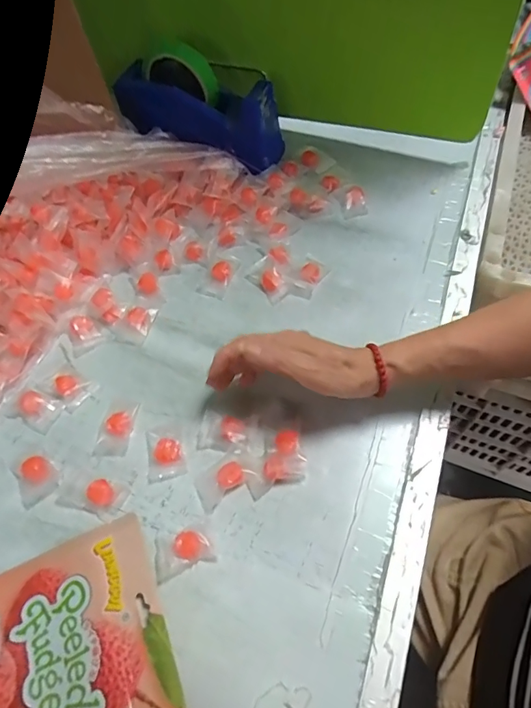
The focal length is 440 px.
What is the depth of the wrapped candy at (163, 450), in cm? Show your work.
Endpoints: (165, 425), (165, 480)
Physical size: about 4.8 cm
Apparent size = 480 - 425 = 55 px
Depth = focal length * physical size / apparent size = 440 * 4.8 / 55 = 38.4 cm
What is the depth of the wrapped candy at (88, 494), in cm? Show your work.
Endpoints: (63, 480), (125, 502)
Physical size: about 5.5 cm
Apparent size = sqrt((125 - 63)^2 + (502 - 480)^2) = 66 px
Depth = focal length * physical size / apparent size = 440 * 5.5 / 66 = 36.7 cm
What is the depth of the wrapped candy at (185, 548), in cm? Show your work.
Endpoints: (154, 560), (213, 543)
Physical size: about 4.9 cm
Apparent size = sqrt((213 - 154)^2 + (560 - 543)^2) = 61 px
Depth = focal length * physical size / apparent size = 440 * 4.9 / 61 = 35.3 cm
